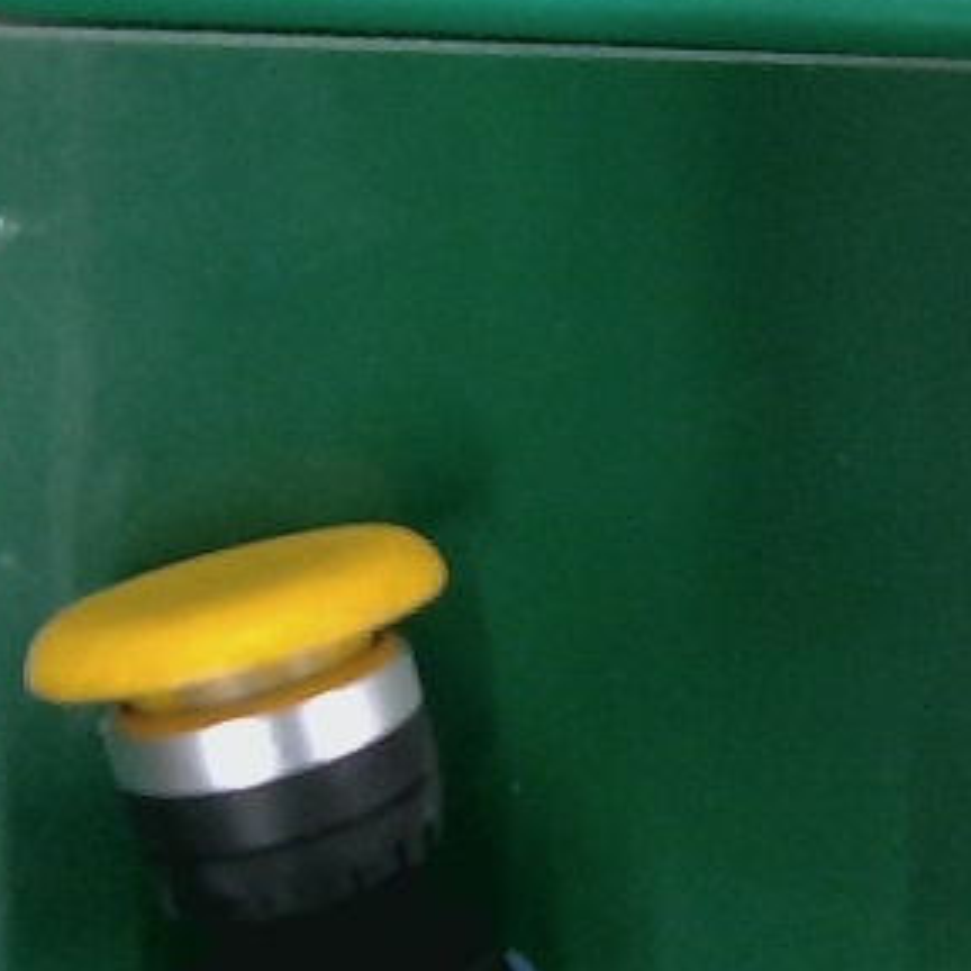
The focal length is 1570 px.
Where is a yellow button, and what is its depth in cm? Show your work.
Location: (274, 601)
Edges: (27, 662), (443, 573)
Span in pixels = sqrt((443 - 27)**2 + (662 - 573)**2) = 425 px
Real span ~ 4.0 cm
Depth = focal length * real span / span in pixels = 1570 * 4.0 / 425 = 14.8 cm
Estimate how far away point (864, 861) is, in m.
0.169
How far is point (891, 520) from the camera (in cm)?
16.7
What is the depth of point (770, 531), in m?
0.165
